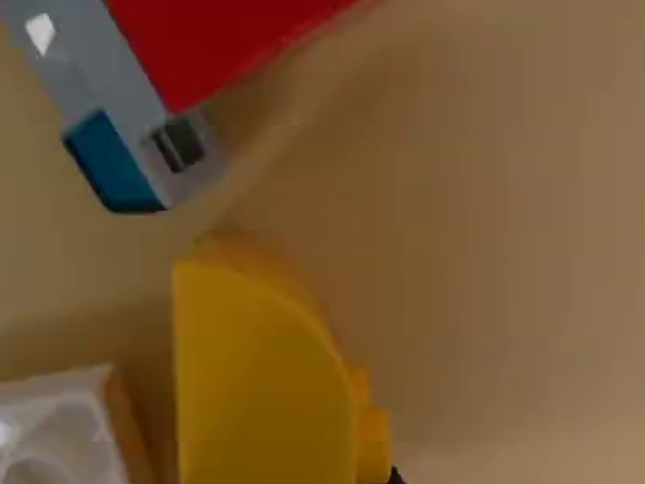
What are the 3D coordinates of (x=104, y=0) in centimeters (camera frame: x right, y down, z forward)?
(-2.4, -2.6, 7.0)

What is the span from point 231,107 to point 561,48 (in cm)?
4.7

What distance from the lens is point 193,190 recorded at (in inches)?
3.30

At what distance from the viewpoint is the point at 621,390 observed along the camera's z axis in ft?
0.34

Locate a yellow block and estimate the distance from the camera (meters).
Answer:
[264, 448], 0.066 meters

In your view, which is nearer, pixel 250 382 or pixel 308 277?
pixel 250 382

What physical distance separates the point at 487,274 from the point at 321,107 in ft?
0.12

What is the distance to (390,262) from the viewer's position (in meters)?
0.10

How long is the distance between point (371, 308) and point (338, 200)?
1.8cm

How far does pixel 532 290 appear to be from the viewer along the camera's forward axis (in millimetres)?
101

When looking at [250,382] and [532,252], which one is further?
[532,252]

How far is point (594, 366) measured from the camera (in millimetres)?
104

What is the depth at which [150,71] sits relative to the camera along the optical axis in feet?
0.24

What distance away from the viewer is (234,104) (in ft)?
0.31

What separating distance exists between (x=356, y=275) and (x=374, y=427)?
1.10 inches

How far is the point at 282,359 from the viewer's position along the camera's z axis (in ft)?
0.21

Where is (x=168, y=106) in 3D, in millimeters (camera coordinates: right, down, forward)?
(-18, -15, 73)
